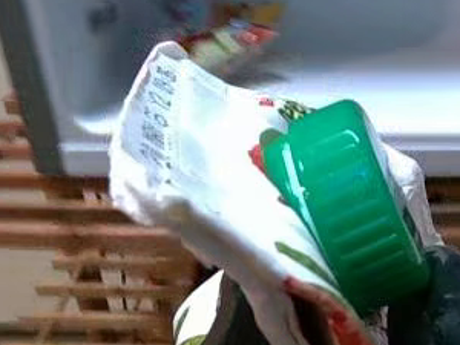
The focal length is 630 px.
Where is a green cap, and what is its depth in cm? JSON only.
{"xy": [328, 170], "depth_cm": 7.4}
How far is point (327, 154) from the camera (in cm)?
7.5
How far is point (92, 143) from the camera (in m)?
0.425
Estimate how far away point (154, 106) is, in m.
0.080
